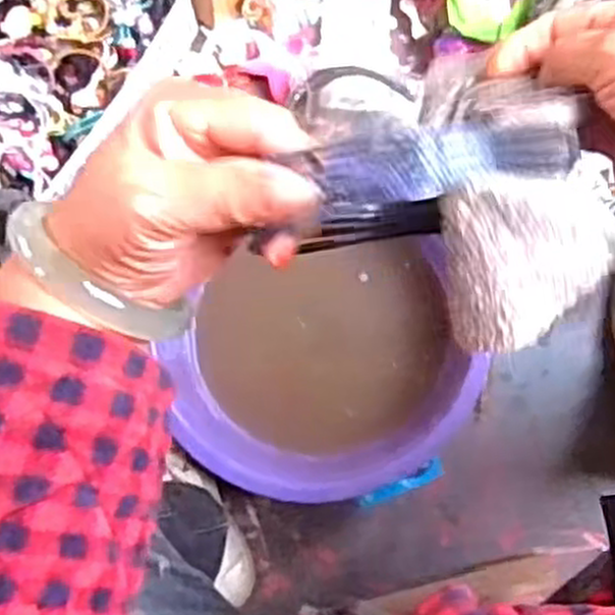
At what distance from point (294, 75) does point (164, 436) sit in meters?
0.548

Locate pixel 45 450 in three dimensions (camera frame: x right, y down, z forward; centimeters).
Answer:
(-8.7, 4.9, 31.0)

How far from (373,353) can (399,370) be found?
2.7cm

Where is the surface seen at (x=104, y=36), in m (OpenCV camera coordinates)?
(-0.172, -0.242, 0.777)

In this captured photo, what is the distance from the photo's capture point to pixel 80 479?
0.316 meters

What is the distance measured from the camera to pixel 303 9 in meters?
0.839

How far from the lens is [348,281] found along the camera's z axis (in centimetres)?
71.6

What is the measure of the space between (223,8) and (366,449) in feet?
1.498

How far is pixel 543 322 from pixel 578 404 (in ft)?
1.654

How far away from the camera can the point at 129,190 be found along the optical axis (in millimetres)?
288

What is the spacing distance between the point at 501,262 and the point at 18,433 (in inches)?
7.04

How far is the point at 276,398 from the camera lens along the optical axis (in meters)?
0.737

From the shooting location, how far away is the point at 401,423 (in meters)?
0.721

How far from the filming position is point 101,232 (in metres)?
0.302

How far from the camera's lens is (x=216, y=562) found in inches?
28.59

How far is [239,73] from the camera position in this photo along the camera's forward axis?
0.846 meters

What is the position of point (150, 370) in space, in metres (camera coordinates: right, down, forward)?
(-0.058, 0.024, 0.339)
